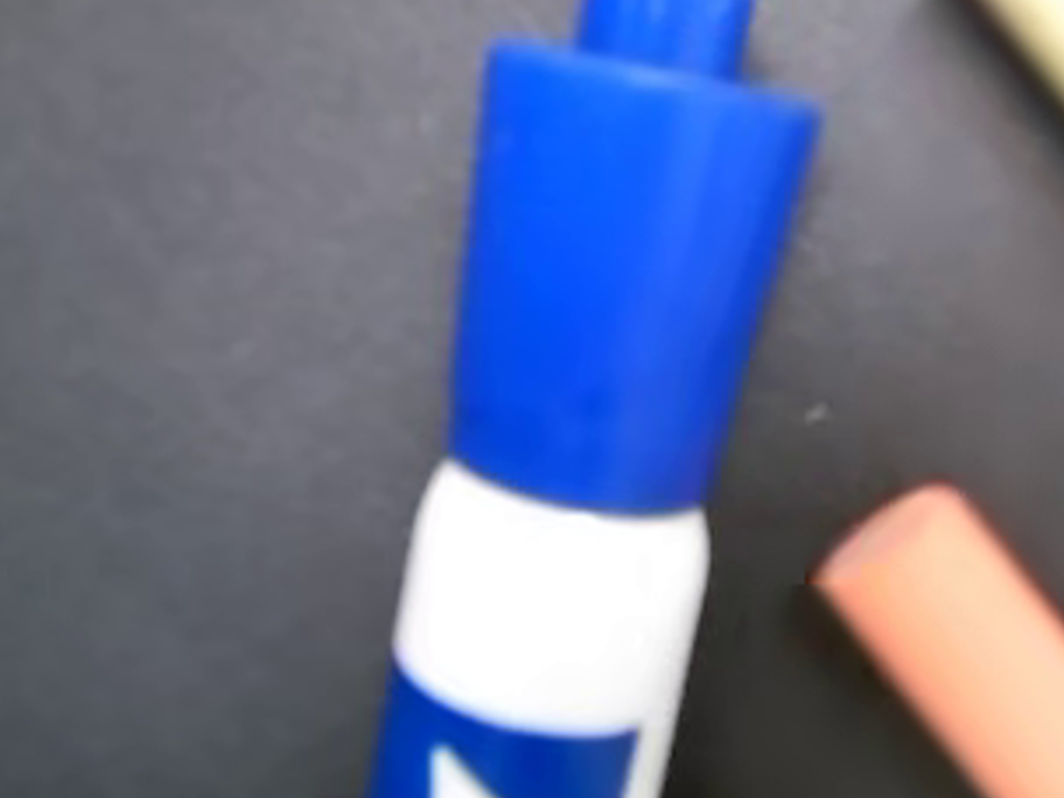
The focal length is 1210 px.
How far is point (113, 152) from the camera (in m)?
0.082
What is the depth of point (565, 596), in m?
0.065
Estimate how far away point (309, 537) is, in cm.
8.5
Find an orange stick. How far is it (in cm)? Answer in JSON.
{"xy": [943, 610], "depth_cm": 7.2}
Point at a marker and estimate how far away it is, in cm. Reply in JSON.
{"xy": [642, 173], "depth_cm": 5.9}
